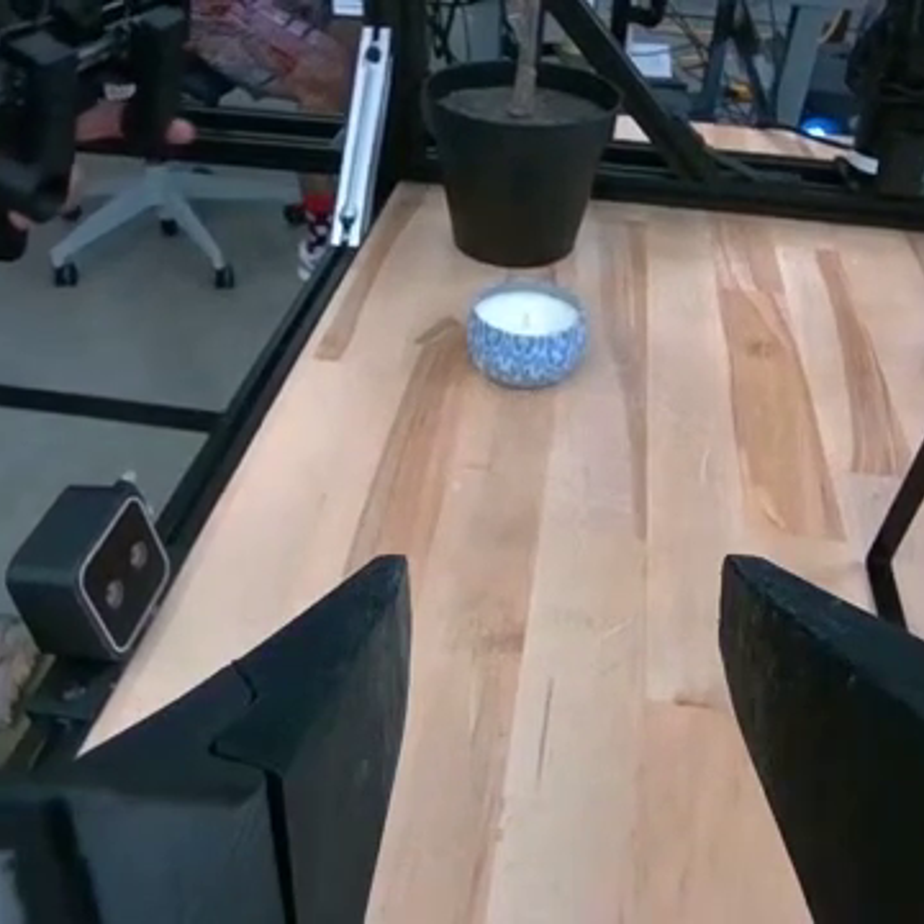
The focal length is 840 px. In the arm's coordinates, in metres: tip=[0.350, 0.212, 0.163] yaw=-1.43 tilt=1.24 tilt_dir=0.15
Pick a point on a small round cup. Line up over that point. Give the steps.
Small round cup: pixel (527, 322)
Spot straight below the gripper: below the image
Gap right in the image: about -0.004 m
Gap up in the image: about 0.299 m
Image right, in the arm's axes = (cos(yaw), sin(yaw)) = (cos(-1.43), sin(-1.43)) = (0.140, -0.990)
Image up, in the arm's axes = (-sin(yaw), cos(yaw)) = (0.990, 0.140)
Move = gap right * image right + gap up * image up = -0.004 * (0.140, -0.990) + 0.299 * (0.990, 0.140) = (0.295, 0.046) m
Target = tip + move = (0.350, 0.212) + (0.295, 0.046) = (0.645, 0.258) m
Length of the move = sqrt(0.295^2 + 0.046^2) = 0.299 m
Lined up already (within 0.02 m)? 0.299 >= 0.02, so no
